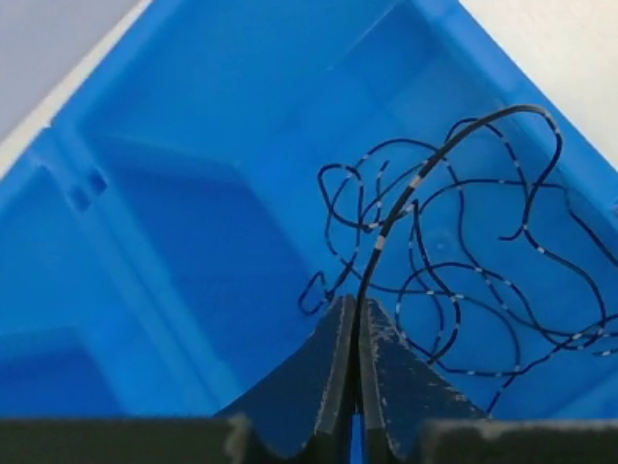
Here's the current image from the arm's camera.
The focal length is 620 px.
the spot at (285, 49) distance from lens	0.289 meters
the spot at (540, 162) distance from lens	0.275 meters
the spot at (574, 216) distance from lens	0.267 meters
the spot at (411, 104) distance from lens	0.307 meters
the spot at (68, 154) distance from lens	0.257 meters
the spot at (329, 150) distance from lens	0.326 meters
